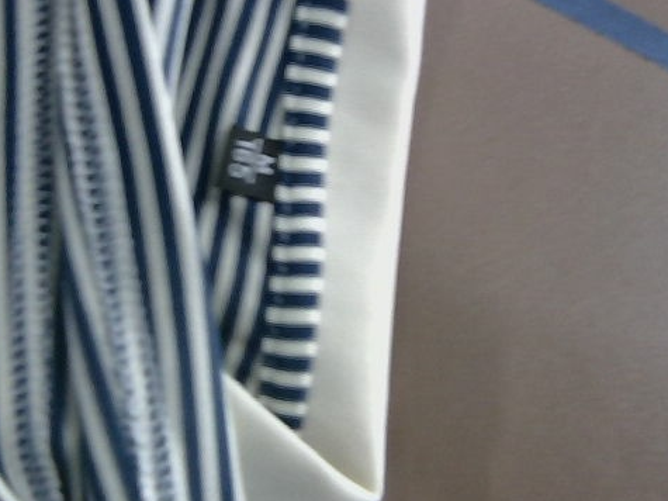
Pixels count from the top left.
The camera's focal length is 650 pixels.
Guess how far point (657, 321) is from the lens. (in centimetres) Answer: The depth is 19.4 cm.
So how far is point (345, 414) from point (657, 321)? (in centimetres) Answer: ~10.2 cm
Does point (21, 283) sit beyond the 29 cm mark from the camera? Answer: Nope
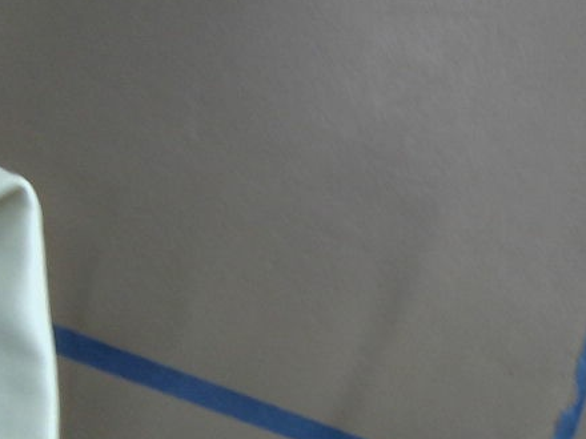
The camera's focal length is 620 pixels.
Guess how far point (225, 359) is from the lens. (in centimetres) Answer: The depth is 23.7 cm.
So how far is point (225, 359) from point (573, 188)? (in centimetres) Answer: ~16.9 cm
Does point (336, 210) sit beyond the 39 cm mark from the camera? Answer: Nope
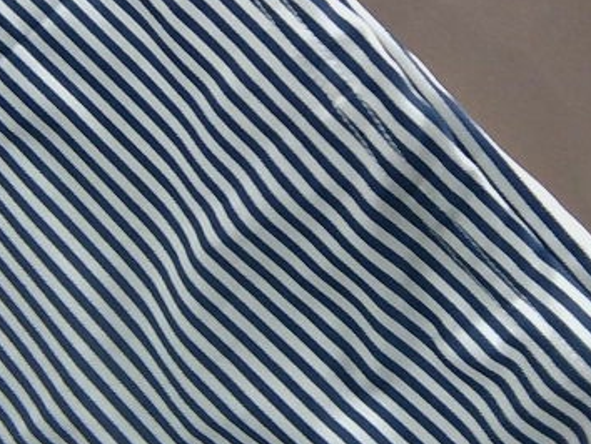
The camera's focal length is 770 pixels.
Guess how far point (576, 364) is from the lens. (in centimetres) Answer: The depth is 22.0 cm.
So how far is point (111, 271) from point (189, 309)? (in centimetres) Answer: ~2.8 cm
Does point (202, 321) sit beyond the 10 cm mark from the camera? Answer: Yep
